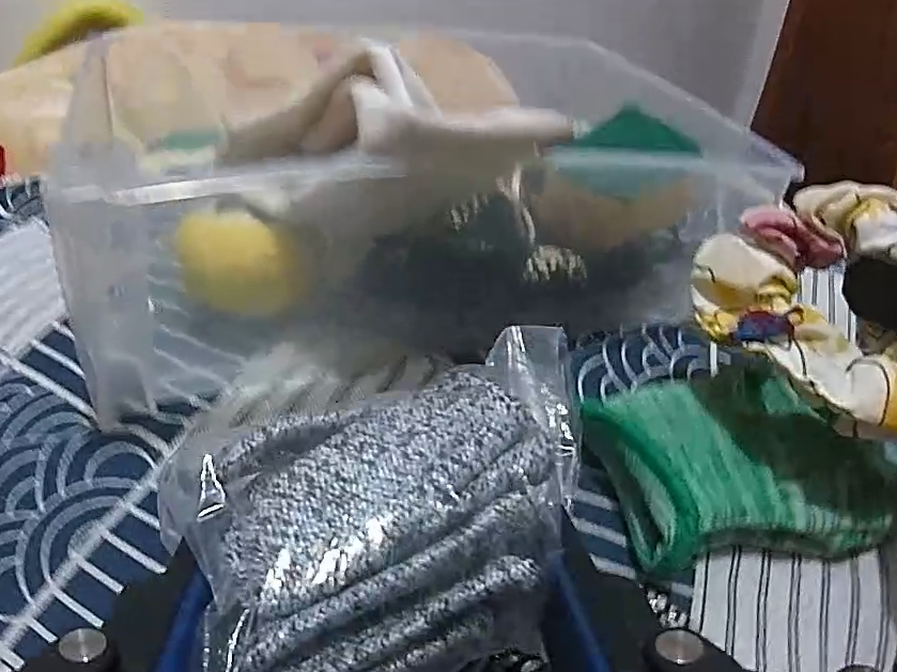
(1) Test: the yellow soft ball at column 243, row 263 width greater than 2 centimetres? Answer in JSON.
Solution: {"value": true}
